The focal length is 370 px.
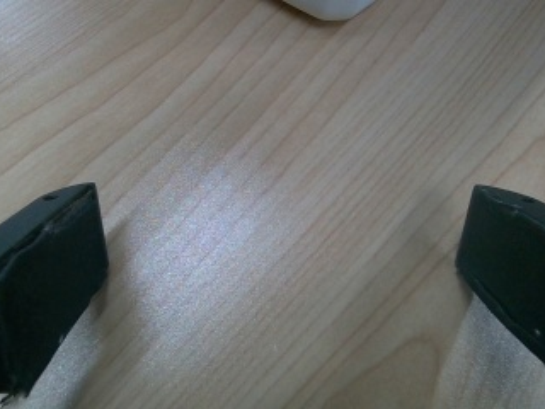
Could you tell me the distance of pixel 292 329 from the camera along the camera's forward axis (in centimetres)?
9.3

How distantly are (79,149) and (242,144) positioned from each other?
0.05m

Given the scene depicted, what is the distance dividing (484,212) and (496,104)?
74mm

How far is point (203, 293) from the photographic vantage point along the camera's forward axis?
0.311ft

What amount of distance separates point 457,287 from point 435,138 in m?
0.05

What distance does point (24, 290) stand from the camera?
0.183 ft

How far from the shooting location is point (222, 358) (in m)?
0.09

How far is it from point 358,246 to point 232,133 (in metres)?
0.05

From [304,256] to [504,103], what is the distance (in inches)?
3.40

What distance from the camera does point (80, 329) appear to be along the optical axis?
9.0 cm

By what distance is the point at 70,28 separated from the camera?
5.02 inches

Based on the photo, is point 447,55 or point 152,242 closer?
point 152,242

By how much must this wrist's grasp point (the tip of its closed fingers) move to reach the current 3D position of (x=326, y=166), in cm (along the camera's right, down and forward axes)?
(1.5, -0.7, 0.3)

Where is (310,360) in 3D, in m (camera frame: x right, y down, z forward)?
(0.009, 0.038, 0.090)

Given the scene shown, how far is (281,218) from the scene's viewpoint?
0.10m

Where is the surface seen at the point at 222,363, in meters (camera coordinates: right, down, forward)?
(-0.012, 0.038, 0.089)

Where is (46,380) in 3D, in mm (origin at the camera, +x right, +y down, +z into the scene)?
(-54, 42, 85)

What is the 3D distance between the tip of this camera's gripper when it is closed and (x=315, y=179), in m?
0.01

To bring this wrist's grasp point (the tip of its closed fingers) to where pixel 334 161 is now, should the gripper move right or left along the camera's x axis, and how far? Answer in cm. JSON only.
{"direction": "right", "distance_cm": 1.8}

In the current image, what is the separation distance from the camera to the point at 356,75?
0.411 feet

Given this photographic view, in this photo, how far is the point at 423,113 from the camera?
12.1cm

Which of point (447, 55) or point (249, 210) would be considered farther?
point (447, 55)

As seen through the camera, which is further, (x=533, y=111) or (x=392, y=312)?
(x=533, y=111)

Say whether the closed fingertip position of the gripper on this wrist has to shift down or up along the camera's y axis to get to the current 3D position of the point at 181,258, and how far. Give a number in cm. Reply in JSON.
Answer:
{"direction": "down", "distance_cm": 1.9}
